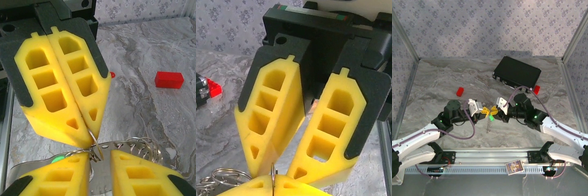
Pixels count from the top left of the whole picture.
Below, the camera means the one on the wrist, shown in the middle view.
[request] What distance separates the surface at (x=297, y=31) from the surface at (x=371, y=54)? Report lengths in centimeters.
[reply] Close to 4 cm.
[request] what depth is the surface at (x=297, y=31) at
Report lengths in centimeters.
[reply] 12 cm from the camera.
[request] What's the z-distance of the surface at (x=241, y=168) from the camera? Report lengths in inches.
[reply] Estimated at 13 in.
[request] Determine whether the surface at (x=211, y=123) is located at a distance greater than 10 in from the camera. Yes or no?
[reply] Yes.
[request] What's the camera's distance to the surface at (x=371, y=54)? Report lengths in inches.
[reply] Approximately 4 in.
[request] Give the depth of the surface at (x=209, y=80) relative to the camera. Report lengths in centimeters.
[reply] The surface at (x=209, y=80) sits about 50 cm away.
